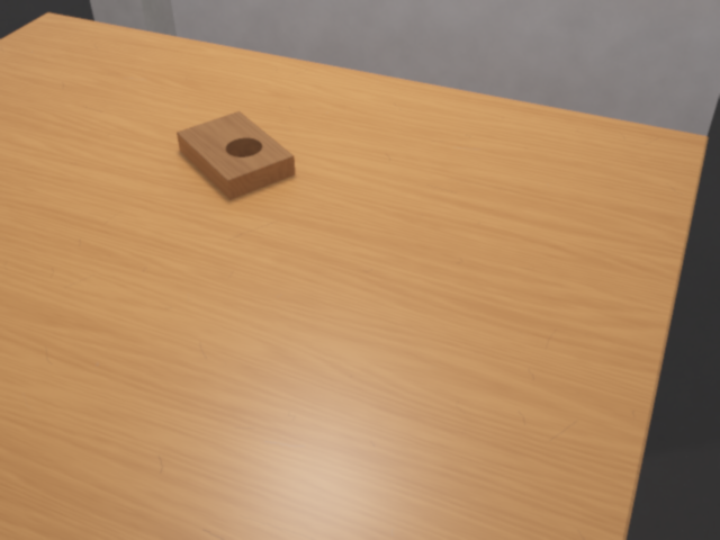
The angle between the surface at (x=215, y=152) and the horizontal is 0°.
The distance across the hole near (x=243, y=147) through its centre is 4 cm.
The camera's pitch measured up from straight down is 50°.
